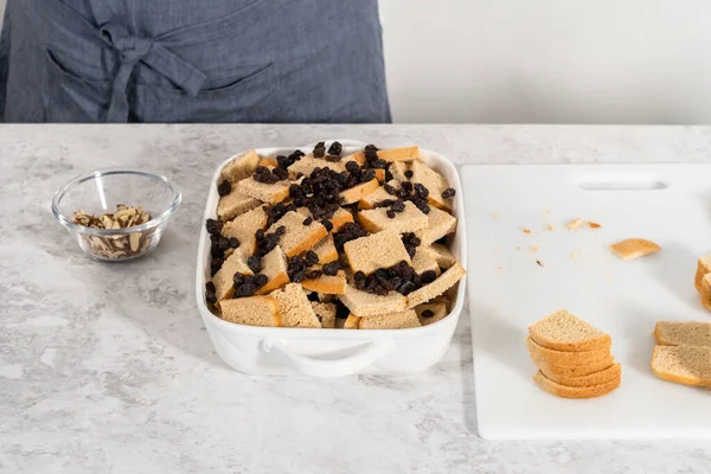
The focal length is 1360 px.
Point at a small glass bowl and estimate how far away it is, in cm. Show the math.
Pixel: (107, 200)
Endpoints: (53, 213), (179, 205)
Span in the image = sqrt((179 - 53)**2 + (213 - 205)**2) = 126 px
Physical span ~ 12.0 cm
Depth = focal length * physical span / span in the image = 1360 * 12.0 / 126 = 129.5 cm
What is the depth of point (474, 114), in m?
1.943
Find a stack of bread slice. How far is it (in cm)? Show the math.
Pixel: (571, 357)
Endpoints: (531, 325), (614, 389)
Span in the image = sqrt((614 - 531)**2 + (389 - 325)**2) = 105 px
Physical span ~ 8.5 cm
Depth = focal length * physical span / span in the image = 1360 * 8.5 / 105 = 110.1 cm
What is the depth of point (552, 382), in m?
1.109
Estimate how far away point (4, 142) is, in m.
1.447
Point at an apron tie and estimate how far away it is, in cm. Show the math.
Pixel: (151, 58)
Endpoints: (101, 37), (203, 82)
Span in the image = sqrt((203 - 101)**2 + (82 - 37)**2) = 111 px
Physical span ~ 12.1 cm
Depth = focal length * physical span / span in the image = 1360 * 12.1 / 111 = 148.3 cm
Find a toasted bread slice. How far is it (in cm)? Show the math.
Pixel: (565, 356)
Endpoints: (529, 352), (609, 356)
Span in the image = sqrt((609 - 529)**2 + (356 - 352)**2) = 80 px
Physical span ~ 6.5 cm
Depth = focal length * physical span / span in the image = 1360 * 6.5 / 80 = 110.5 cm
